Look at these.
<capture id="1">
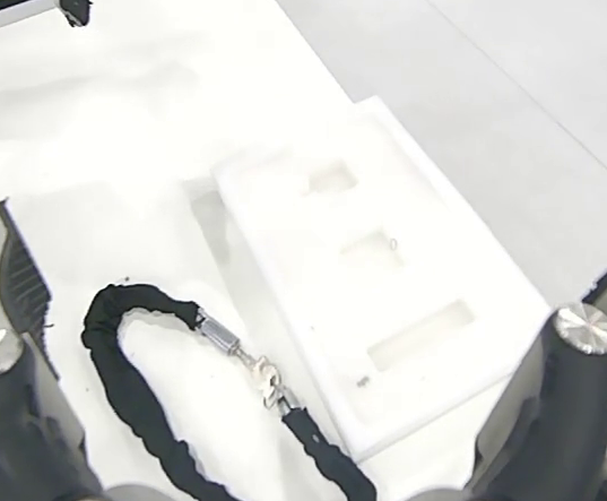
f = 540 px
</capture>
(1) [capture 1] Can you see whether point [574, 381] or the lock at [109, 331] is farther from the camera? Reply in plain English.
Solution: In terms of distance to the camera, between point [574, 381] and the lock at [109, 331] the larger belongs to the lock at [109, 331].
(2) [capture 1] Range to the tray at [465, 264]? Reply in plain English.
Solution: The camera's distance to the tray at [465, 264] comes out to 496 millimetres.
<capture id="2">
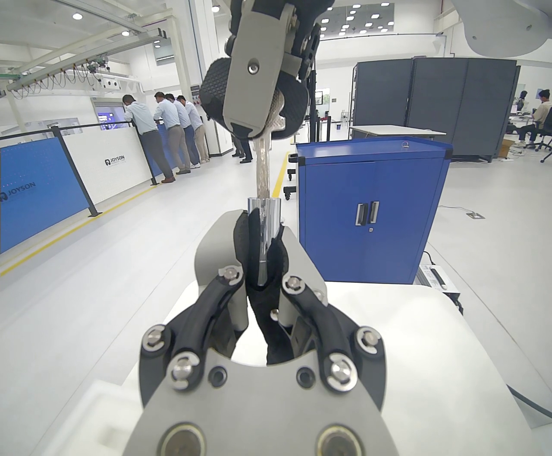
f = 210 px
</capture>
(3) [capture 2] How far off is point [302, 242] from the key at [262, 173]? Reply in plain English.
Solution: The distance from the key at [262, 173] to point [302, 242] is 1003 millimetres.
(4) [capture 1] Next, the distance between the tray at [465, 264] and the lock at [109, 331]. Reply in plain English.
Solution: The Euclidean distance from the tray at [465, 264] to the lock at [109, 331] measures 328 millimetres.
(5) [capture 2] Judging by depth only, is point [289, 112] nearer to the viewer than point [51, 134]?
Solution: yes
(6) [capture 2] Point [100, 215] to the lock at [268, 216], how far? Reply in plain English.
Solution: In the real scene, point [100, 215] and the lock at [268, 216] are separated by 3661 millimetres, point to point.
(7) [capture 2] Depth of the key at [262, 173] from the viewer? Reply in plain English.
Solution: The camera sees the key at [262, 173] at a depth of 119 millimetres.
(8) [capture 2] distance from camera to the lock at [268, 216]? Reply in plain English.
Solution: From where the picture was taken, the lock at [268, 216] is about 114 millimetres away.
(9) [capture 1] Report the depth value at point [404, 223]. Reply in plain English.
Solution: Looking through the camera, point [404, 223] is about 521 millimetres away.
